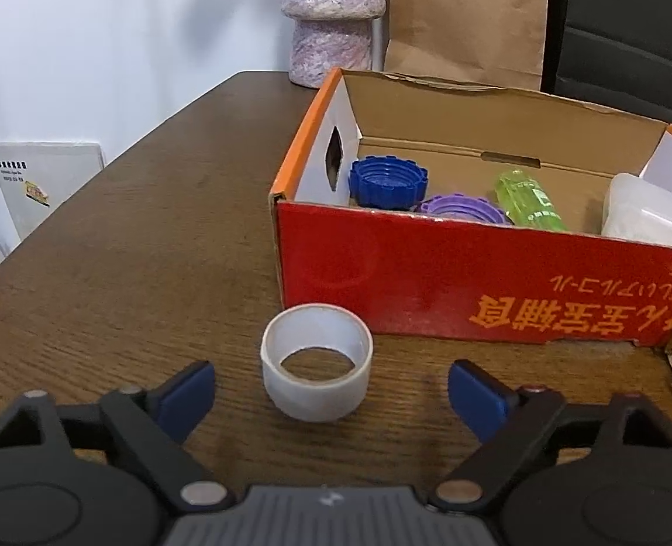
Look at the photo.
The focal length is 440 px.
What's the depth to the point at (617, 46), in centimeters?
I'd estimate 39.7 centimeters.

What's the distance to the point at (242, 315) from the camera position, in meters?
That's 0.221 meters.

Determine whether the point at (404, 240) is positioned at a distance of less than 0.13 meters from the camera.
Nope.

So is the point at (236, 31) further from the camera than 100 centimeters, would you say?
Nope.

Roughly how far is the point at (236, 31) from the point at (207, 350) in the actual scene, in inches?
Roughly 23.0 inches in a straight line.

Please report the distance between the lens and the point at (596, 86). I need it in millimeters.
The depth is 434 millimeters.

